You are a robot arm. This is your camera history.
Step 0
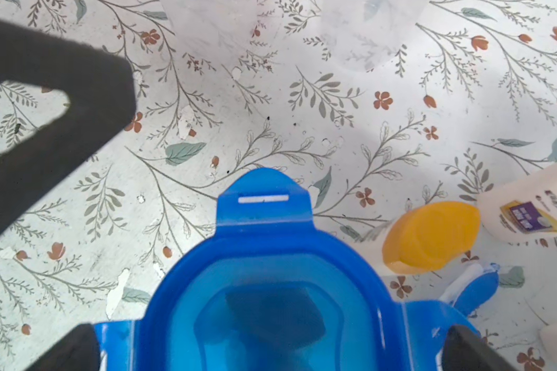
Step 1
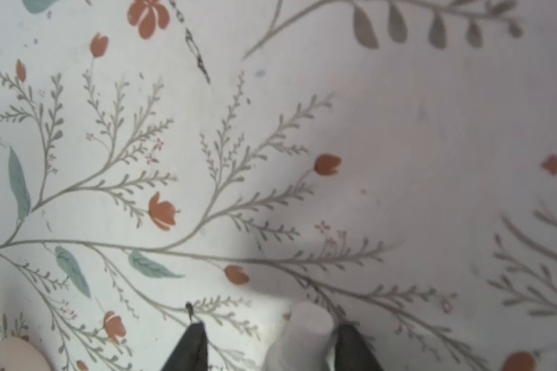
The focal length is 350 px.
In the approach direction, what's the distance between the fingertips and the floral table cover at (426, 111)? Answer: 1.4 centimeters forward.
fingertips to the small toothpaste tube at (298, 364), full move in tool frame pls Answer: Head 0.7 centimeters right, 0.5 centimeters down and 0.1 centimeters back.
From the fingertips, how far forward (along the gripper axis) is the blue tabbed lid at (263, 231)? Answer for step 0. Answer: Estimated 2.9 centimeters.
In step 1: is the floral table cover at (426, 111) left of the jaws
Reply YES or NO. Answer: NO
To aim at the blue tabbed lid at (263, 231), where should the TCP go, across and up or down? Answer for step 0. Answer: Needs 0.4 centimeters left and 1.3 centimeters up to point at the blue tabbed lid at (263, 231).
